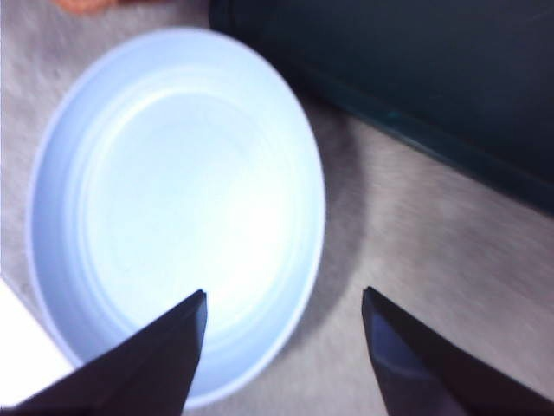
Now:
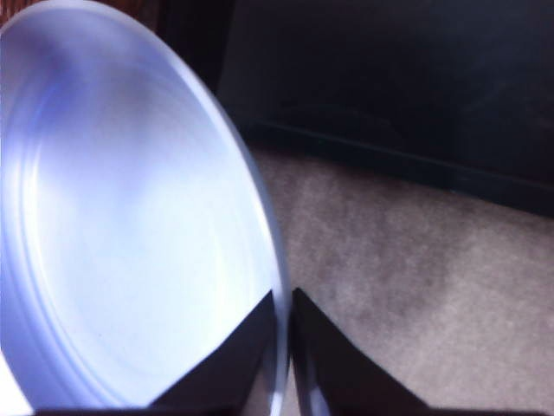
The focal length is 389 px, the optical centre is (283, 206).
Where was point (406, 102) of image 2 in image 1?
[492, 101]
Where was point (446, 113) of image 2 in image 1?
[528, 123]
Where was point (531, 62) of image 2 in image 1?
out of view
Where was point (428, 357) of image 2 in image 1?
hidden
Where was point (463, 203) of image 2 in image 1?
[518, 208]
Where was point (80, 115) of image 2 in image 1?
out of view
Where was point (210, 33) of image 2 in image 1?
out of view
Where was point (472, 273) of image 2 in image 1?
[506, 274]
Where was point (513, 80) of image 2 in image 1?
out of view
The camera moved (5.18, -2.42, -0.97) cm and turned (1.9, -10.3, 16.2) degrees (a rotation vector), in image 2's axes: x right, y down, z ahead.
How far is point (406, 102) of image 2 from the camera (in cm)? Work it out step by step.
Match in image 1: (492, 101)
Lens distortion: small
Corrected for the turn = (492, 101) rotated by (-1.9, 10.3, -16.2) degrees = (547, 33)
Disparity in x = 547 - 406 = 141 px
Pixels from centre = 547 - 283 = 264 px
Depth = (focal length × move right - pixels from centre × move ahead) / disparity = (389 × 5.18 - 264 × (-0.97)) / 141 = (2015.02 - (-256.08)) / 141 = 2271.1 / 141 = 16.1 cm
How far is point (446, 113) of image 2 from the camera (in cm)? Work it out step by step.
Match in image 1: (528, 123)
Lens distortion: small
Corrected for the turn = (528, 123) rotated by (-1.9, 10.3, -16.2) degrees = (597, 42)
Disparity in x = 597 - 446 = 151 px
Pixels from centre = 597 - 283 = 314 px
Depth = (focal length × move right - pixels from centre × move ahead) / disparity = (389 × 5.18 - 314 × (-0.97)) / 151 = (2015.02 - (-304.58)) / 151 = 2319.6 / 151 = 15.4 cm
